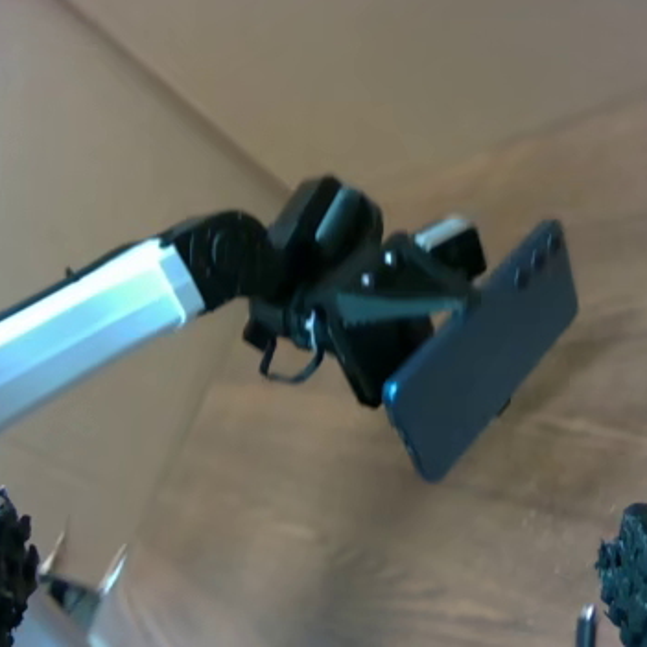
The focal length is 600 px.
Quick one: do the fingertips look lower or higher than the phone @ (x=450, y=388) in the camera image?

Lower

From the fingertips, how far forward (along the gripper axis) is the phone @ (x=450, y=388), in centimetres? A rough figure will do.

21 cm

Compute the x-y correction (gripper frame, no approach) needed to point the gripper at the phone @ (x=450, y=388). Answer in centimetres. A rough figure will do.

Right 7 cm, down 10 cm

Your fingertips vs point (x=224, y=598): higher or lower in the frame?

Higher

